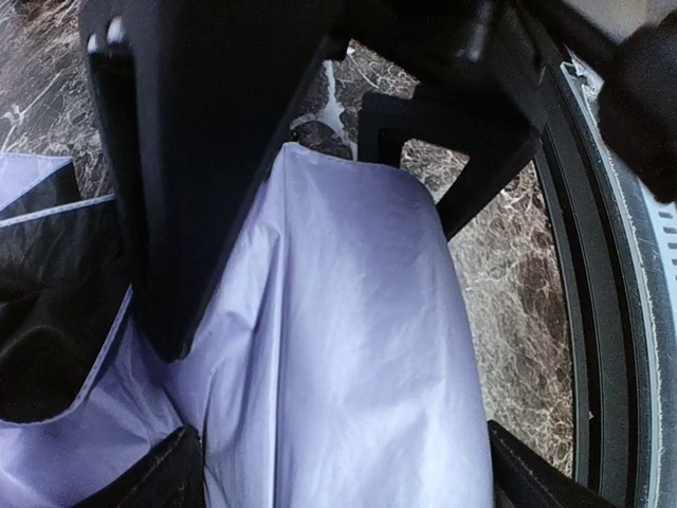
Operator: Depth of the spot at column 546, row 366 from the viewer? Report lengths in cm. Digits only.
Robot: 13.6
Operator: Which is closer: the spot at column 536, row 472, the spot at column 441, row 116?
Robot: spot at column 536, row 472
Operator: Estimate the distance between the camera and the spot at column 99, row 252. Report lengths in cm. Digits only.
Robot: 14.0
Operator: In this picture, how far from the camera is the spot at column 143, row 475? Report lengths in cm. Digits only.
Robot: 6.5
Operator: How far from the camera would you say the spot at column 300, row 436 is? Report lengths in cm. Digits only.
Robot: 6.5
Operator: Does the spot at column 505, row 326 lie beyond 30 centimetres of the camera?
Robot: No.
Operator: How distant is the spot at column 143, row 475 from the spot at column 99, row 252? Report lengths in cm. Digits only.
Robot: 10.9
